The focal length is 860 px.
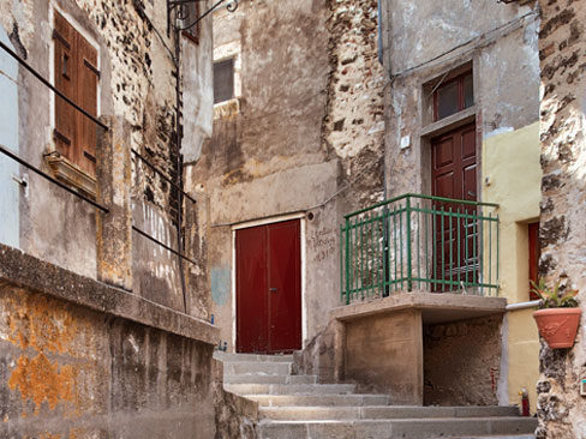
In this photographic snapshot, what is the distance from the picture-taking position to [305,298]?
11786mm

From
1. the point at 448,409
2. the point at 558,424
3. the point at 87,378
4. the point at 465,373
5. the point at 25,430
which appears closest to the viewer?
the point at 25,430

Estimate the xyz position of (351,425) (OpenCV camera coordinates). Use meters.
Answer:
(0.51, 1.81, 7.48)

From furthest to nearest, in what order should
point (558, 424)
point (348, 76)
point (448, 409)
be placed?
point (348, 76) > point (448, 409) > point (558, 424)

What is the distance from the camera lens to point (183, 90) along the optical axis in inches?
429

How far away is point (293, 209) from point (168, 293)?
459 cm

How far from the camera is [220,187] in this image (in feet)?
43.1

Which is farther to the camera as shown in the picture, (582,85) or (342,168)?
(342,168)

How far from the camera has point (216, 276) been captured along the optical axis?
12.9m

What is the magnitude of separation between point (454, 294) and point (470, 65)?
2991 millimetres

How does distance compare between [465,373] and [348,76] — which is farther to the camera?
[348,76]

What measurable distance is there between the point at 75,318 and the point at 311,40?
9.20m

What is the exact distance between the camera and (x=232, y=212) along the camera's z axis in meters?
12.9

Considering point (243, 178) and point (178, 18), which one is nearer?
point (178, 18)

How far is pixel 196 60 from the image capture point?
11295mm

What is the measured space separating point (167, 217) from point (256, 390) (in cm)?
239

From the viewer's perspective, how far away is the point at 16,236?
6.48 meters

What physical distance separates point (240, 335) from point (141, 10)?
513 centimetres

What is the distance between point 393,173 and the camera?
11235mm

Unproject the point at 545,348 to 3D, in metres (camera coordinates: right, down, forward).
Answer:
(1.57, 0.81, 5.39)

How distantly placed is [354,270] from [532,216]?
2.61 metres

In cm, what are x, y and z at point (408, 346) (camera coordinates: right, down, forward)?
(124, 137, 922)

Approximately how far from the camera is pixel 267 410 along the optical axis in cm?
773
